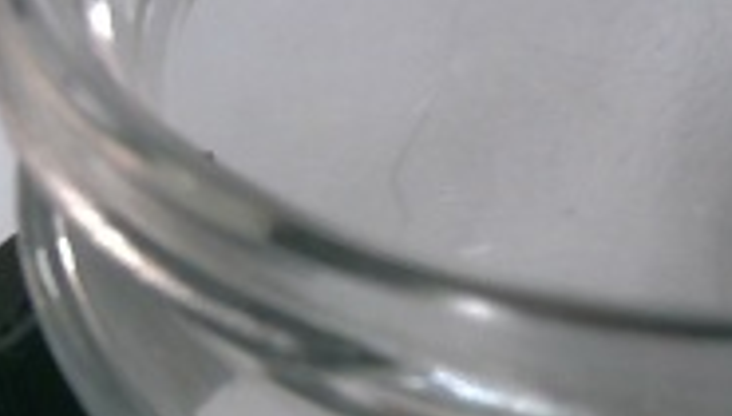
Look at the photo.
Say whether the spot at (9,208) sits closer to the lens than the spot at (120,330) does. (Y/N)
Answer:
N
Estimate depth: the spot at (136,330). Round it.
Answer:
0.09 m.
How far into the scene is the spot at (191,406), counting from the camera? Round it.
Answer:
0.08 m, roughly.
